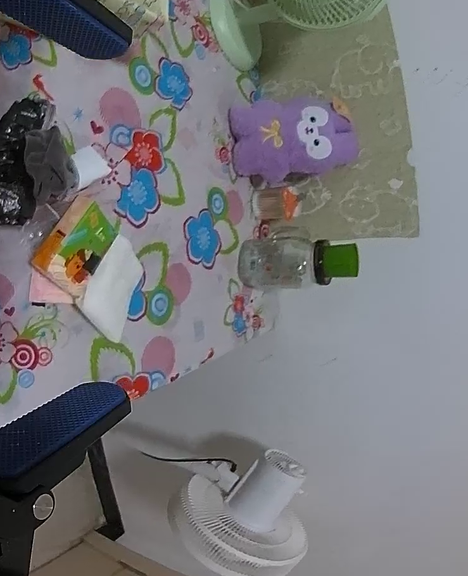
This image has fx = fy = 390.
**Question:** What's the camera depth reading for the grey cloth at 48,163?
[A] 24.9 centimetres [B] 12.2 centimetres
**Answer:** A

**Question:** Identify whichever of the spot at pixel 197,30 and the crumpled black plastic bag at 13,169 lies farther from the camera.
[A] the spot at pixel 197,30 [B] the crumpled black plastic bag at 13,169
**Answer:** A

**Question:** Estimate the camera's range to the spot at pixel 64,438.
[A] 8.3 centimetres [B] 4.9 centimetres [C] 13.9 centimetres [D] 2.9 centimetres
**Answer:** A

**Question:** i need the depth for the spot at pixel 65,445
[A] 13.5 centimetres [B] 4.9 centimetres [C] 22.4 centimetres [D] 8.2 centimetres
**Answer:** D

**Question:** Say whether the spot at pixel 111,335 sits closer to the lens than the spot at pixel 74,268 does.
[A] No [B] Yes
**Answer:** A

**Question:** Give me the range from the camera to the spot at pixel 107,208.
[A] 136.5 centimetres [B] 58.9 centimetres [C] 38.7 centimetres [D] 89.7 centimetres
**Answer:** C

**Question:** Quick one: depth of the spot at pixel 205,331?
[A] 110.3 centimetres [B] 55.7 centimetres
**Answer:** B

